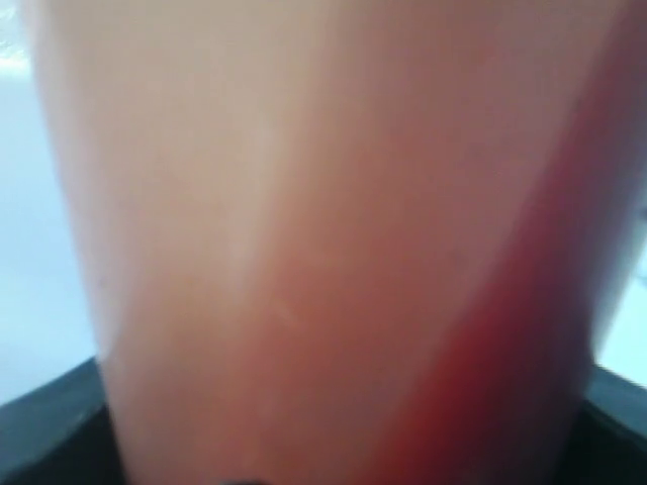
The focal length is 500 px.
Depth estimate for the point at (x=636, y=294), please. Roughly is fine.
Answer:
19 centimetres
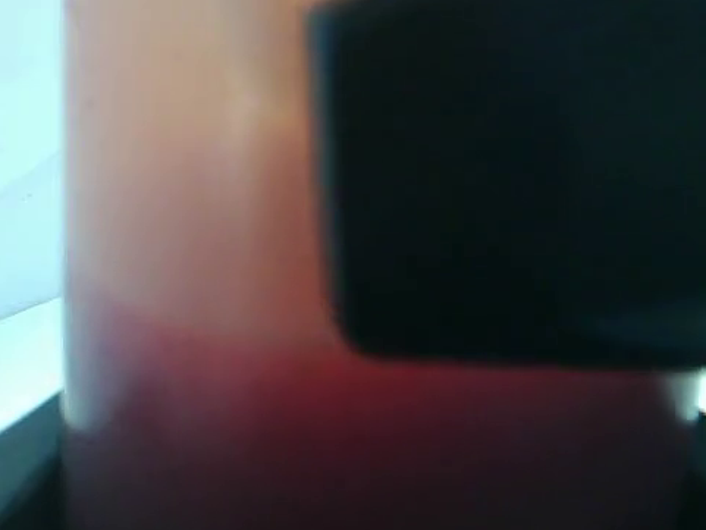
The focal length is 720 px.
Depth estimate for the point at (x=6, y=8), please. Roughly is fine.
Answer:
38 centimetres
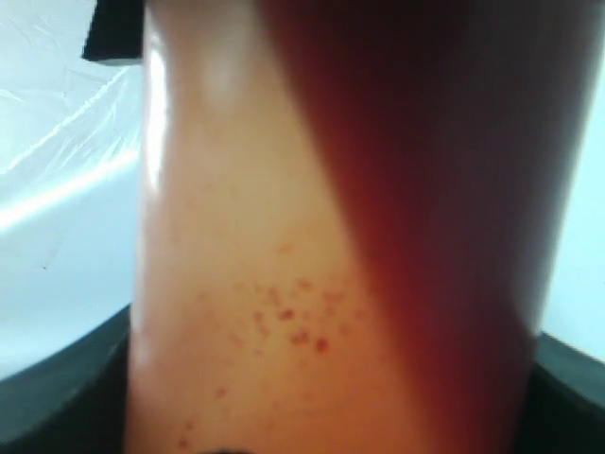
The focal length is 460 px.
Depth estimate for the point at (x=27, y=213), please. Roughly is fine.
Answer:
53 centimetres
